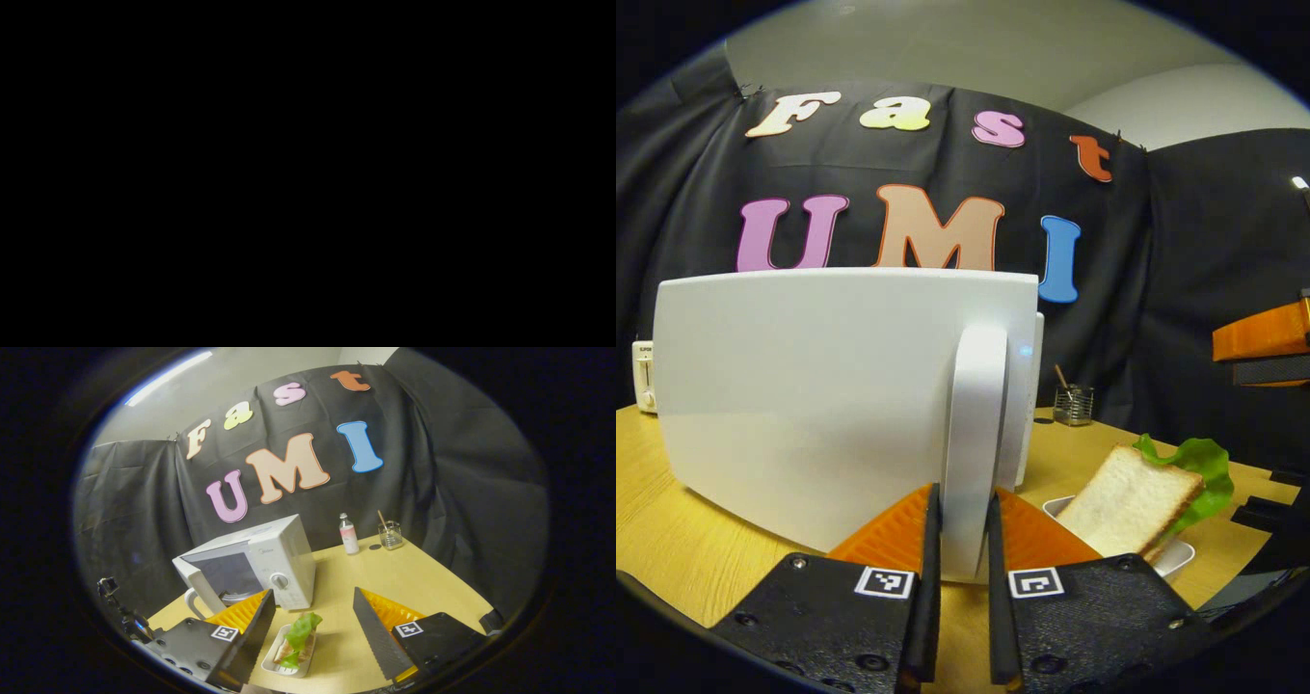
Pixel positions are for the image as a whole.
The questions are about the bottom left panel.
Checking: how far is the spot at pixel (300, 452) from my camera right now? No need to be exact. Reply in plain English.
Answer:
Its depth is about 70 cm.
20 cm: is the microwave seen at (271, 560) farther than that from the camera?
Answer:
yes
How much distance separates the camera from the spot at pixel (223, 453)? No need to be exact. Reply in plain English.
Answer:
About 79 cm from the camera.
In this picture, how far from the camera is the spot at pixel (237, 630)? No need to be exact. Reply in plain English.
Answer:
About 6 cm from the camera.
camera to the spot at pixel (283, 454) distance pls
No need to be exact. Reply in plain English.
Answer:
71 cm.
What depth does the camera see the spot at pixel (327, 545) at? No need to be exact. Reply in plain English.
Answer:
Around 80 cm.
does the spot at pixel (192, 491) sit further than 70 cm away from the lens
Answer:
yes
